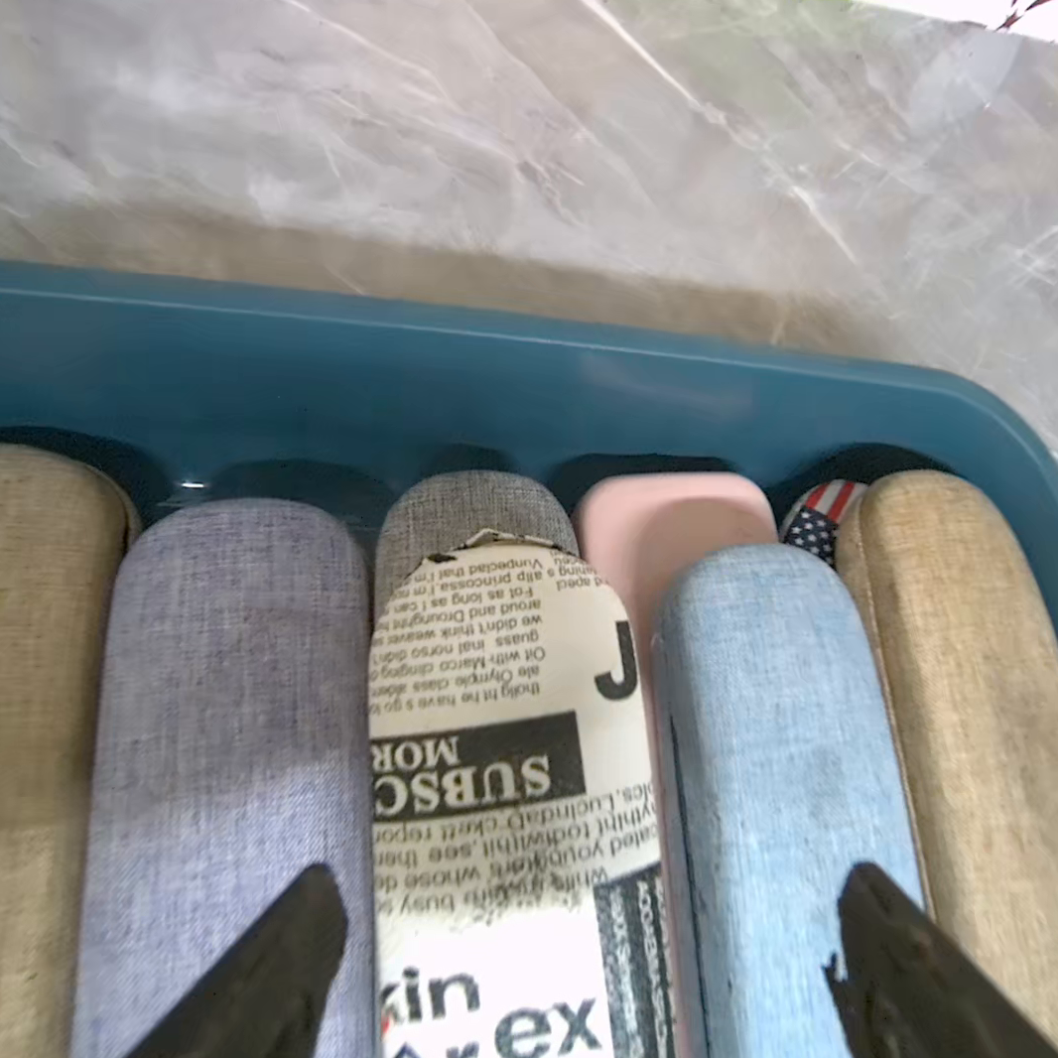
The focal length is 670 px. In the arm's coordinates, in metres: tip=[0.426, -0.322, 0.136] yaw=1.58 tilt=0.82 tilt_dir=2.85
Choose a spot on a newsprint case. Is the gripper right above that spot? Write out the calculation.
Newsprint case: pixel (508, 764)
Where the gripper would land: (526, 862)
Gap right in the picture ~ -0.005 m
Gap up in the picture ~ 0.018 m
Picture right, in the arm's axes = (cos(yaw), sin(yaw)) = (cos(1.58), sin(1.58)) = (-0.009, 1.000)
Picture up, in the arm's axes = (-sin(yaw), cos(yaw)) = (-1.000, -0.009)
Move = gap right * picture right + gap up * picture up = -0.005 * (-0.009, 1.000) + 0.018 * (-1.000, -0.009) = (-0.018, -0.005) m
New position = tip + move = (0.426, -0.322) + (-0.018, -0.005) = (0.408, -0.327) m
Distance to move = sqrt((-0.018)**2 + (-0.005)**2) = 0.019 m
Lined up (within 0.02 m)? 0.019 < 0.02, so yes
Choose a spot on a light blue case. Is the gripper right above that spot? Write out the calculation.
Light blue case: pixel (774, 764)
Where the gripper would land: (526, 862)
Gap right in the picture ~ 0.063 m
Gap up in the picture ~ 0.016 m
Picture right, in the arm's axes = (cos(yaw), sin(yaw)) = (cos(1.58), sin(1.58)) = (-0.009, 1.000)
Picture up, in the arm's axes = (-sin(yaw), cos(yaw)) = (-1.000, -0.009)
Move = gap right * picture right + gap up * picture up = 0.063 * (-0.009, 1.000) + 0.016 * (-1.000, -0.009) = (-0.017, 0.063) m
New position = tip + move = (0.426, -0.322) + (-0.017, 0.063) = (0.409, -0.259) m
Distance to move = sqrt((-0.017)**2 + 0.063**2) = 0.065 m
Lined up (within 0.02 m)? 0.065 >= 0.02, so no
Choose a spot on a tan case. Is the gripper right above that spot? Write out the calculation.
Tan case: pixel (992, 745)
Where the gripper would land: (526, 862)
Gap right in the picture ~ 0.126 m
Gap up in the picture ~ 0.021 m
Picture right, in the arm's axes = (cos(yaw), sin(yaw)) = (cos(1.58), sin(1.58)) = (-0.009, 1.000)
Picture up, in the arm's axes = (-sin(yaw), cos(yaw)) = (-1.000, -0.009)
Move = gap right * picture right + gap up * picture up = 0.126 * (-0.009, 1.000) + 0.021 * (-1.000, -0.009) = (-0.022, 0.126) m
New position = tip + move = (0.426, -0.322) + (-0.022, 0.126) = (0.404, -0.196) m
Distance to move = sqrt((-0.022)**2 + 0.126**2) = 0.128 m
Lined up (within 0.02 m)? 0.128 >= 0.02, so no
